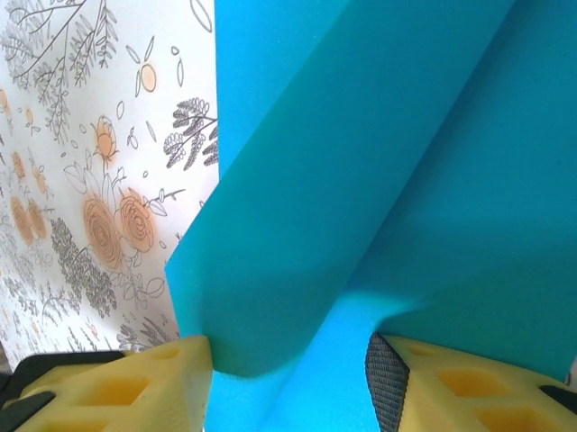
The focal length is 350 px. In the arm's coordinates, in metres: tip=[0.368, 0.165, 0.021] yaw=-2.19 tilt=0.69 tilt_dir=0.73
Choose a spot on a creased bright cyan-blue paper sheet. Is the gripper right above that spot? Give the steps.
Creased bright cyan-blue paper sheet: at (265, 260)
Going straight down, the gripper lands at: (295, 349)
Offset right in the picture ≈ -0.005 m
Offset up in the picture ≈ 0.026 m
Picture right, in the arm's axes = (cos(yaw), sin(yaw)) = (cos(-2.19), sin(-2.19)) = (-0.580, -0.814)
Picture up, in the arm's axes = (-sin(yaw), cos(yaw)) = (0.814, -0.580)
Move = offset right × picture right + offset up × picture up = -0.005 × (-0.580, -0.814) + 0.026 × (0.814, -0.580) = (0.024, -0.011) m
New position = tip + move = (0.368, 0.165) + (0.024, -0.011) = (0.392, 0.154) m
Distance to move = √(0.024² + (-0.011)²) = 0.026 m
Lined up (within 0.02 m)? 0.026 ≥ 0.02, so no
